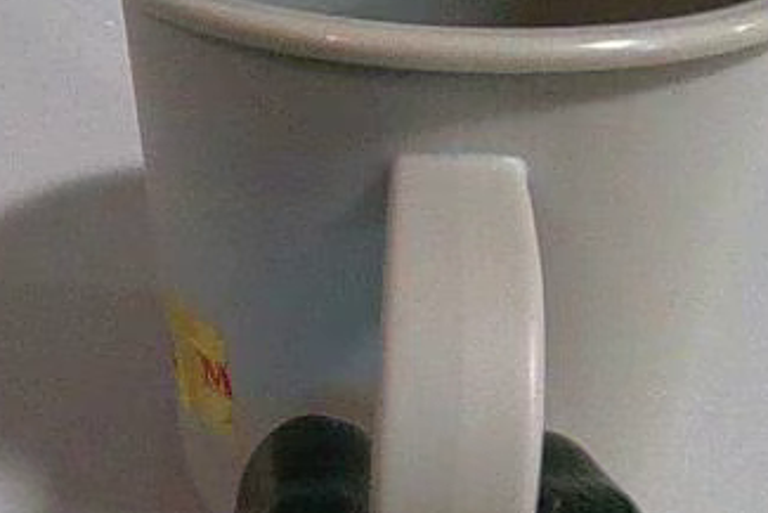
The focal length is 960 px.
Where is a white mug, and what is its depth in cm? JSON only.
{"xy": [447, 100], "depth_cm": 8.8}
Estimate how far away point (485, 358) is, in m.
0.073
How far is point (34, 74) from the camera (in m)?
0.208
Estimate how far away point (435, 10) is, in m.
0.157
